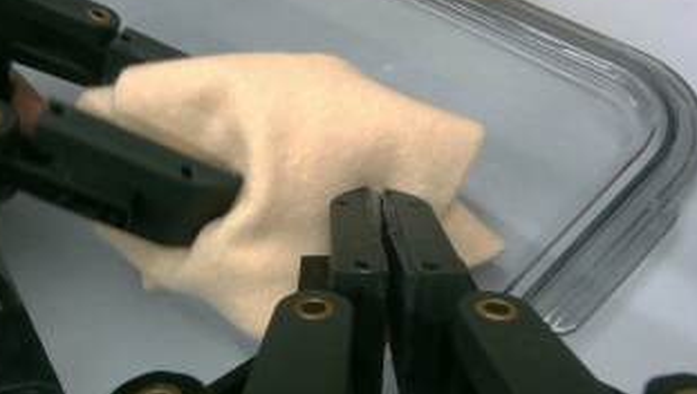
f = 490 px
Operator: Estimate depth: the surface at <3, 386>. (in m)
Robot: About 0.128 meters.
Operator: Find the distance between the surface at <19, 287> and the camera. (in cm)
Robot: About 14.5 centimeters.
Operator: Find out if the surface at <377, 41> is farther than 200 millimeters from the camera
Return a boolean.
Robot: False
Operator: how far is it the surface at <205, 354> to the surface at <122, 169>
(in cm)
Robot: About 6.0 centimeters.
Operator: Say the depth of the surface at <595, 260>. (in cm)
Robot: About 11.0 centimeters.
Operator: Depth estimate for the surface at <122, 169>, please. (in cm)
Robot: About 8.1 centimeters.
